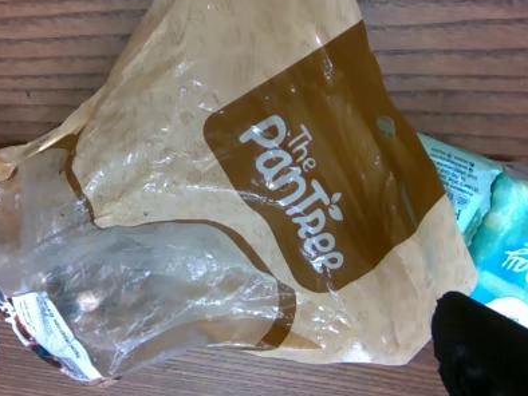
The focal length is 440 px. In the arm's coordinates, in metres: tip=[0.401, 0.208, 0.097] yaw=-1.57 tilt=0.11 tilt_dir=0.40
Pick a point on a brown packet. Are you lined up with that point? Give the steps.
Brown packet: pixel (221, 216)
Spot straight below the gripper: (231, 216)
Gap right in the image ≈ -0.003 m
Gap up in the image ≈ -0.002 m
Image right, in the arm's axes = (cos(yaw), sin(yaw)) = (cos(-1.57), sin(-1.57)) = (0.001, -1.000)
Image up, in the arm's axes = (-sin(yaw), cos(yaw)) = (1.000, 0.001)
Move = gap right × image right + gap up × image up = -0.003 × (0.001, -1.000) + (-0.002) × (1.000, 0.001) = (-0.002, 0.003) m
New position = tip + move = (0.401, 0.208) + (-0.002, 0.003) = (0.399, 0.211) m
Length of the move = √((-0.002)² + 0.003²) = 0.004 m
Lined up (within 0.02 m)? 0.004 < 0.02, so yes
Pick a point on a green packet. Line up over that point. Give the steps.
Green packet: pixel (468, 173)
Spot straight below the gripper: (231, 216)
Gap right in the image ≈ 0.085 m
Gap up in the image ≈ 0.006 m
Image right, in the arm's axes = (cos(yaw), sin(yaw)) = (cos(-1.57), sin(-1.57)) = (0.001, -1.000)
Image up, in the arm's axes = (-sin(yaw), cos(yaw)) = (1.000, 0.001)
Move = gap right × image right + gap up × image up = 0.085 × (0.001, -1.000) + 0.006 × (1.000, 0.001) = (0.006, -0.085) m
New position = tip + move = (0.401, 0.208) + (0.006, -0.085) = (0.407, 0.123) m
Length of the move = √(0.006² + (-0.085)²) = 0.085 m
Lined up before moving (within 0.02 m)? 0.085 ≥ 0.02, so no
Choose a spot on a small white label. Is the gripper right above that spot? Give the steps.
Small white label: pixel (39, 316)
Spot straight below the gripper: (231, 216)
Gap right in the image ≈ -0.083 m
Gap up in the image ≈ -0.064 m
Image right, in the arm's axes = (cos(yaw), sin(yaw)) = (cos(-1.57), sin(-1.57)) = (0.001, -1.000)
Image up, in the arm's axes = (-sin(yaw), cos(yaw)) = (1.000, 0.001)
Move = gap right × image right + gap up × image up = -0.083 × (0.001, -1.000) + (-0.064) × (1.000, 0.001) = (-0.064, 0.083) m
New position = tip + move = (0.401, 0.208) + (-0.064, 0.083) = (0.337, 0.291) m
Length of the move = √((-0.064)² + 0.083²) = 0.105 m
Lined up (within 0.02 m)? 0.105 ≥ 0.02, so no
